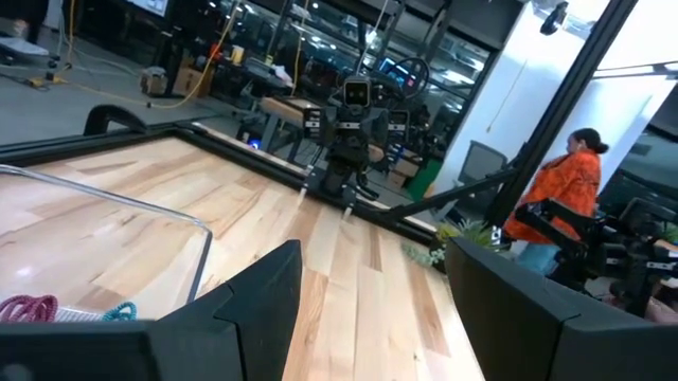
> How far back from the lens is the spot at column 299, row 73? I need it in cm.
Approximately 426.9 cm.
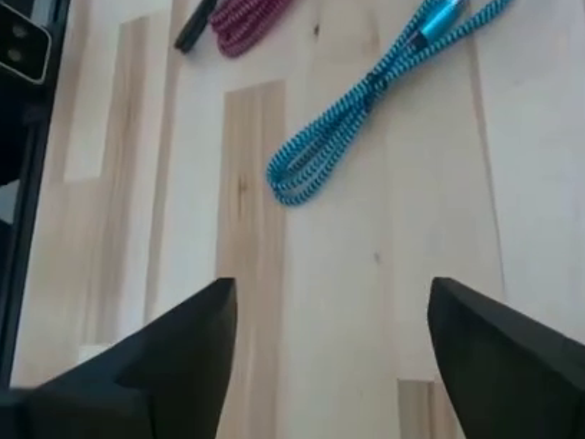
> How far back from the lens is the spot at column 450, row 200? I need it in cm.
Approximately 19.7 cm.
